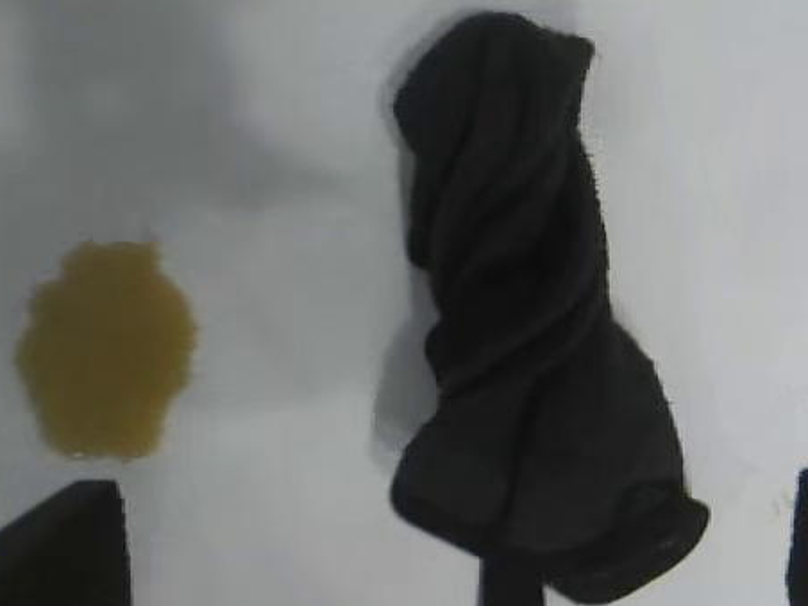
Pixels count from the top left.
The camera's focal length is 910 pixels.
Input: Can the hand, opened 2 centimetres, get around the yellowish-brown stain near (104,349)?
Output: Nope.
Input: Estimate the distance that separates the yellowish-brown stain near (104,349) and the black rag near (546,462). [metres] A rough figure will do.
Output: 0.12
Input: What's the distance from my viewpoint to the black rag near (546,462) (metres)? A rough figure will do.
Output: 0.20
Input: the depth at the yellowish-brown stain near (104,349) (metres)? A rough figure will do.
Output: 0.24
